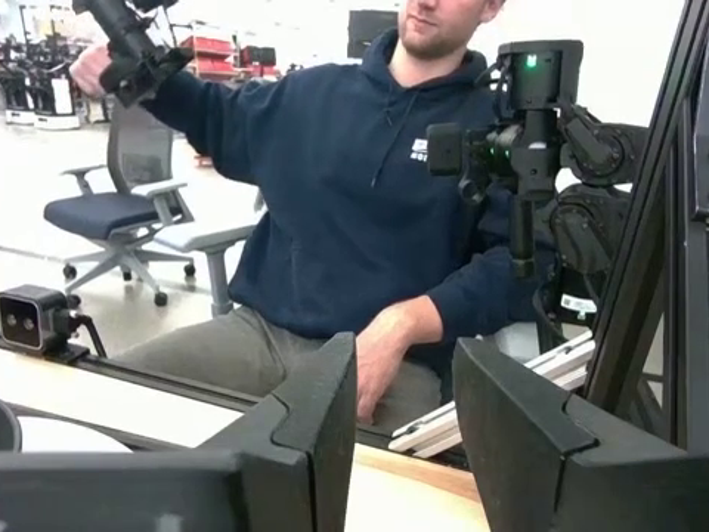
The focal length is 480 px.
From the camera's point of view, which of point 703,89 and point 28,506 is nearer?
point 28,506

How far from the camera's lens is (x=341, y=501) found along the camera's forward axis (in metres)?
0.081

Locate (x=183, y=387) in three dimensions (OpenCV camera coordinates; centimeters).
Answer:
(-14.5, 10.4, 40.9)

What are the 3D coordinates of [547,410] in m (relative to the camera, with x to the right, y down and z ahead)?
(0.028, 0.021, 0.068)

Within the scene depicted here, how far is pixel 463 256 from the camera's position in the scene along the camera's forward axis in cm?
63.6

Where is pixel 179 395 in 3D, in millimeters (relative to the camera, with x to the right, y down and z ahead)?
(-146, 108, 400)

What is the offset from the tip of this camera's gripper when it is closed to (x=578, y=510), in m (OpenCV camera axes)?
(0.014, 0.008, -0.055)

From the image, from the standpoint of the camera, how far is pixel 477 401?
0.281ft

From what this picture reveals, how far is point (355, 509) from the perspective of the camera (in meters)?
0.314

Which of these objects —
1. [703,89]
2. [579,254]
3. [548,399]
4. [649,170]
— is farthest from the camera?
[579,254]

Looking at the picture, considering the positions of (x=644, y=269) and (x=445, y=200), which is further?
(x=445, y=200)

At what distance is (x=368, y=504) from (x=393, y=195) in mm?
383

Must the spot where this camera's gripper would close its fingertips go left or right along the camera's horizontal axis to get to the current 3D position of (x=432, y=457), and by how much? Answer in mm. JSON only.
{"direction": "right", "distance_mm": 44}

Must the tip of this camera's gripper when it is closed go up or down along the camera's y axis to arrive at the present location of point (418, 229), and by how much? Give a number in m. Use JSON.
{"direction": "up", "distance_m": 0.066}

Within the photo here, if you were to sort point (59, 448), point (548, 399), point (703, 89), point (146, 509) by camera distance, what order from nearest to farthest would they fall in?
point (146, 509)
point (548, 399)
point (703, 89)
point (59, 448)

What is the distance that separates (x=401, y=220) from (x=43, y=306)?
39.4 centimetres

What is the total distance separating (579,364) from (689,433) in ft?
0.487

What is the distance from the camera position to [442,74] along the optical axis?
1.966ft

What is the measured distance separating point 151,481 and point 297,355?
0.634 m

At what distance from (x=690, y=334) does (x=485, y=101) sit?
0.489 m

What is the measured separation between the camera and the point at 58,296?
1.353 feet

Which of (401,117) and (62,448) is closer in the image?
(62,448)

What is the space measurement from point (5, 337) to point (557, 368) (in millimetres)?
451

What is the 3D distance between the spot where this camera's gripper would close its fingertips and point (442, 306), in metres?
0.453

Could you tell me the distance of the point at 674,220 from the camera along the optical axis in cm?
19.4

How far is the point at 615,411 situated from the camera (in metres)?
0.262

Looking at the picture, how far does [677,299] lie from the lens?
0.586 ft
